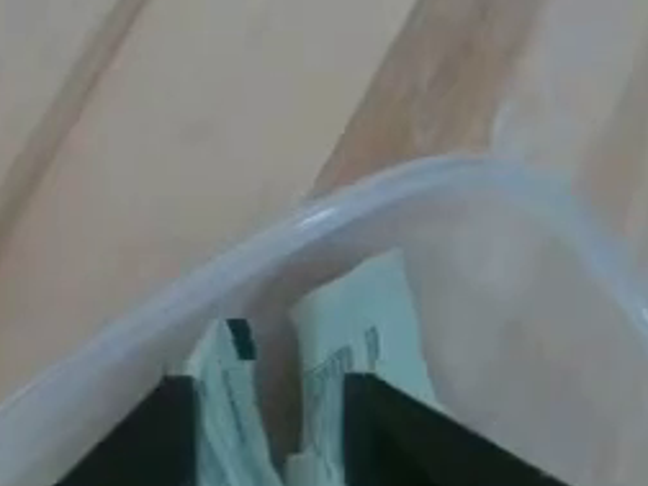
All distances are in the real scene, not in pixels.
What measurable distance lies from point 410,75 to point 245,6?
3.5cm

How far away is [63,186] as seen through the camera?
141 mm

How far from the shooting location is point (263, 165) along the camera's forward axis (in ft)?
0.508

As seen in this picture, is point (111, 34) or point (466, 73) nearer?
point (111, 34)

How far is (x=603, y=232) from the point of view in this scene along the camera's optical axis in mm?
181

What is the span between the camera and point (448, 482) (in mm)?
77

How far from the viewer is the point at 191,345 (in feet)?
0.480

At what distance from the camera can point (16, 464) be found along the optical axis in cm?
13.5

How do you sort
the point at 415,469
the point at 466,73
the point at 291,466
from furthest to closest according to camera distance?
the point at 466,73 > the point at 291,466 > the point at 415,469

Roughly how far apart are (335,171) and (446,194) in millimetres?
23

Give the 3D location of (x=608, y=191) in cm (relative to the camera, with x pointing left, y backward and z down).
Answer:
(-5.7, -18.2, -1.0)

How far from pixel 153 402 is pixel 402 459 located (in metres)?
0.029

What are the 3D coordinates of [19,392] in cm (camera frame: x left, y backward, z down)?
(5.2, -13.6, 2.6)

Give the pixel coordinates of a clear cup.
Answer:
(528, 222)

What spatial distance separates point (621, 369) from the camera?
18.2 centimetres

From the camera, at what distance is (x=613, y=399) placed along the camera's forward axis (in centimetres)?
18.1

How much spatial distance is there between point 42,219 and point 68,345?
0.074 ft

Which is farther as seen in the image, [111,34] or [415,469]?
[111,34]
